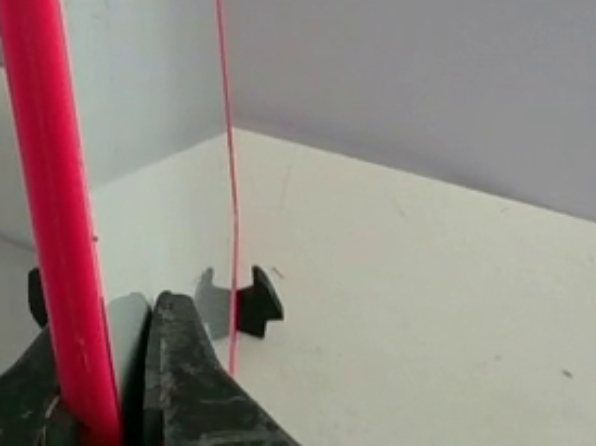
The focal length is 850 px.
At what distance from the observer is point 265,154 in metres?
0.61

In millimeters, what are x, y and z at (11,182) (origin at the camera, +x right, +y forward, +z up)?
(-163, 467, 23)

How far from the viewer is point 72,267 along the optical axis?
88mm

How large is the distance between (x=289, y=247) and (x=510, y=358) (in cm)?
14.9

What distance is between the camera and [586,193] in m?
0.85

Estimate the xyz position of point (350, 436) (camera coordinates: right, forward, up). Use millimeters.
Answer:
(23, 418, -102)

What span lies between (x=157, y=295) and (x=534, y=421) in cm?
40.7

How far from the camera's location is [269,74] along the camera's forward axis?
0.67m

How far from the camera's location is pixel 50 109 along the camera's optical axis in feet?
0.27

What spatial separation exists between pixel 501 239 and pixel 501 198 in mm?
75

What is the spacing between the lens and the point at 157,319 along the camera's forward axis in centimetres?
12.7

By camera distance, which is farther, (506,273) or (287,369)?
(506,273)

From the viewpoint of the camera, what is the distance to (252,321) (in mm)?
447

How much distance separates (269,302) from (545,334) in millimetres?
222

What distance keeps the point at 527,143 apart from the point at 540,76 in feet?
0.23

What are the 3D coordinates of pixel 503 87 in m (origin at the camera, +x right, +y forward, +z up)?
(0.166, 0.736, 0.112)

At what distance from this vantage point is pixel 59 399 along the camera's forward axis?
0.09 m

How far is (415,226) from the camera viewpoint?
2.055ft

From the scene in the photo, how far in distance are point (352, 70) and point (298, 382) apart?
0.33 meters
